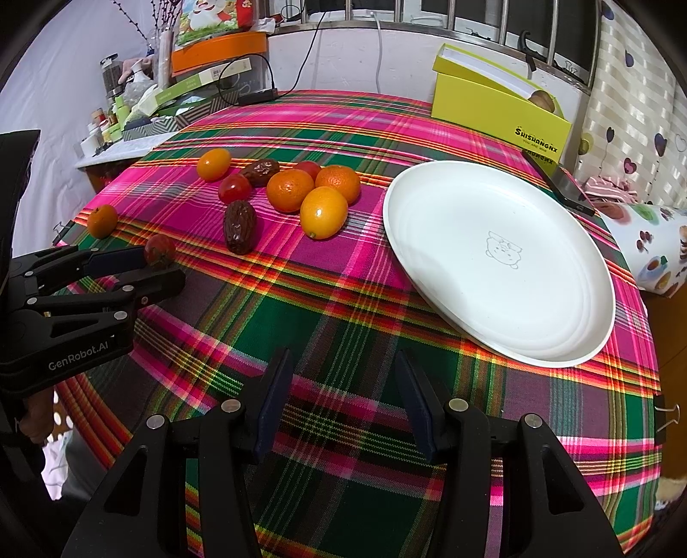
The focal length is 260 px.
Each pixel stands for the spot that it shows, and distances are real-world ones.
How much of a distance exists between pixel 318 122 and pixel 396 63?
43.0 centimetres

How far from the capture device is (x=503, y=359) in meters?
0.123

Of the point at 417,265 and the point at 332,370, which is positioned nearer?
the point at 332,370

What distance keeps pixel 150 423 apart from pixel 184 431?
0.012m

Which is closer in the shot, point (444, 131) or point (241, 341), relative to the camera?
point (241, 341)

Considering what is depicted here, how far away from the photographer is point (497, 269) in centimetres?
15.8

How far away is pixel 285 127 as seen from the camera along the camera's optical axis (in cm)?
33.7

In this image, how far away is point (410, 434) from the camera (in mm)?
103

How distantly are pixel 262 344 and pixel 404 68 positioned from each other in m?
0.757

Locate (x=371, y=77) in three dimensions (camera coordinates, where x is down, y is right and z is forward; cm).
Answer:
(-59.0, 8.3, 56.6)

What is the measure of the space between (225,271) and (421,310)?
125 mm

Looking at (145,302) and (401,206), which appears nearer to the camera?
(145,302)

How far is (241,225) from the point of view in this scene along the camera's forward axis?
0.162 metres

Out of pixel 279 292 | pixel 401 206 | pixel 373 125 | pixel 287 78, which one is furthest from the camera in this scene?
pixel 287 78

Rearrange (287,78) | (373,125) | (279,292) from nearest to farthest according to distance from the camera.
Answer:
(279,292) → (373,125) → (287,78)

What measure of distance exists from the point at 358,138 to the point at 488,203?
0.615 ft

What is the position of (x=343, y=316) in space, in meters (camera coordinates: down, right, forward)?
(0.016, 0.001, 0.143)

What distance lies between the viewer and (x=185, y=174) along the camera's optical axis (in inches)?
10.15

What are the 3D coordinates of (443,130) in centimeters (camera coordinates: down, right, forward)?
(-25.3, 16.3, 34.8)

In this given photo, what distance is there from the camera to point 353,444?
0.101 m

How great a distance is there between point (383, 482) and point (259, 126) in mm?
451

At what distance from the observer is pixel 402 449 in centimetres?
9.9

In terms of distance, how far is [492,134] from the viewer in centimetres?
36.9
